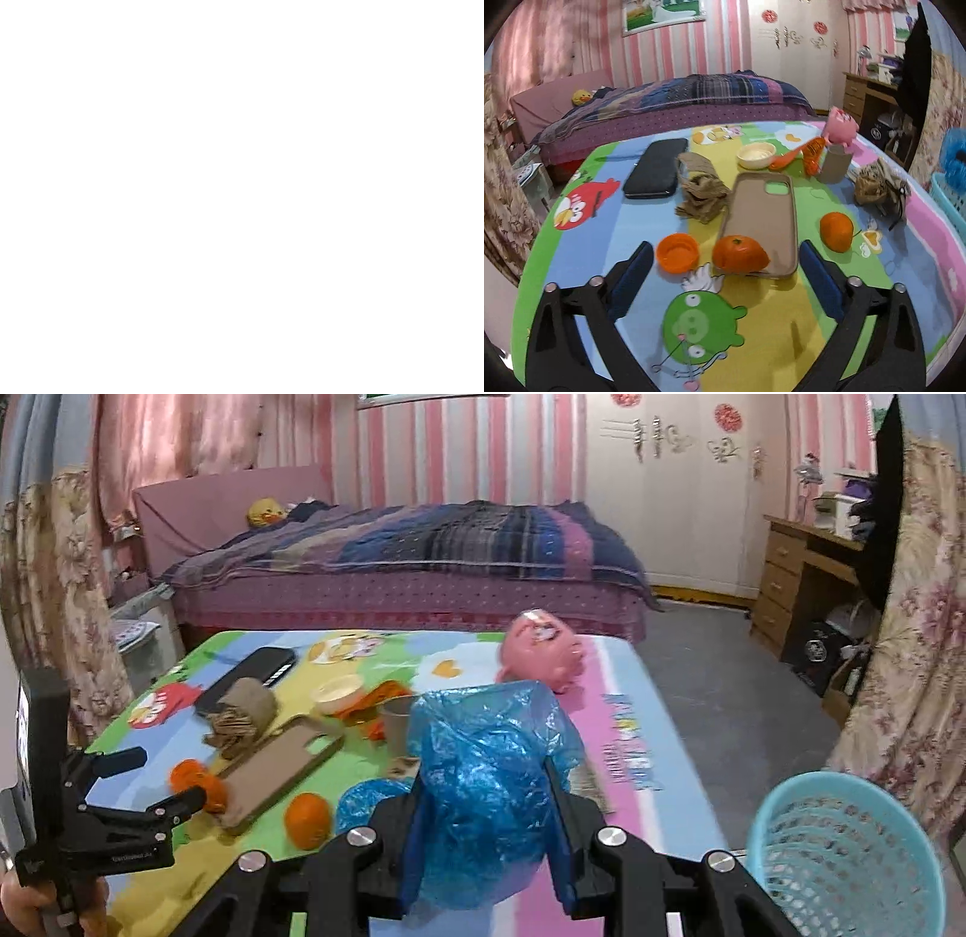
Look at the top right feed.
Which has the lower depth value, the tangerine at pixel (740, 255) or the black phone at pixel (657, 169)?

tangerine

So which is further, the tan phone case at pixel (761, 217) or the orange cap at pixel (677, 253)?

tan phone case

Between the pink toy at pixel (841, 127) and the table at pixel (610, 241), how far is it, in metres?

0.430

